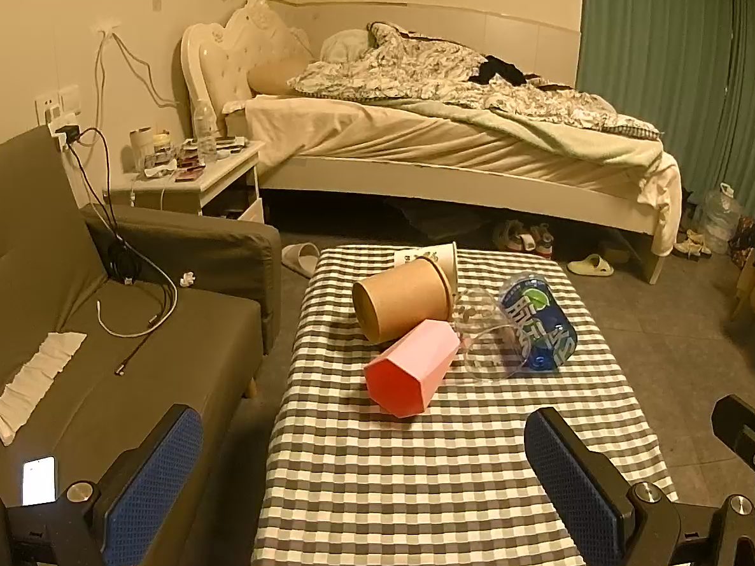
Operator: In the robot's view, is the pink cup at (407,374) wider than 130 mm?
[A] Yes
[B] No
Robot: [B]
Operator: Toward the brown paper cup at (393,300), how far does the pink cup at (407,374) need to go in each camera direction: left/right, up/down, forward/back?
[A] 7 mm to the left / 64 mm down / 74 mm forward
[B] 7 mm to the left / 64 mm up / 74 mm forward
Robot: [B]
